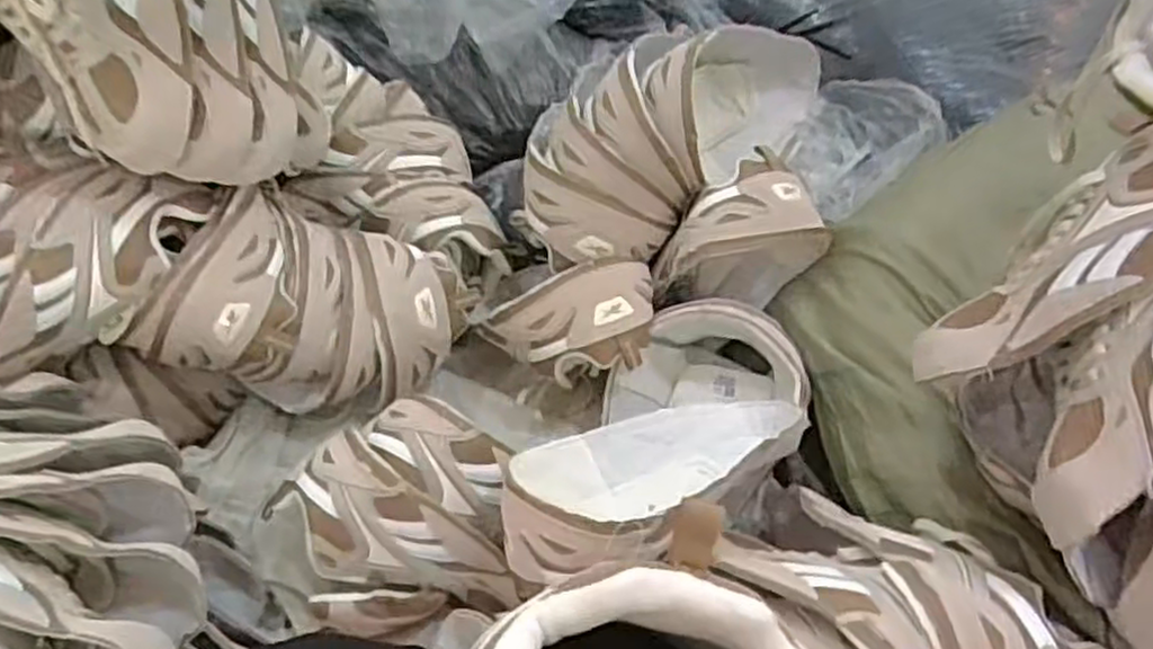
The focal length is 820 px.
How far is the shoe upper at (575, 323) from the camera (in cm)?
75.4
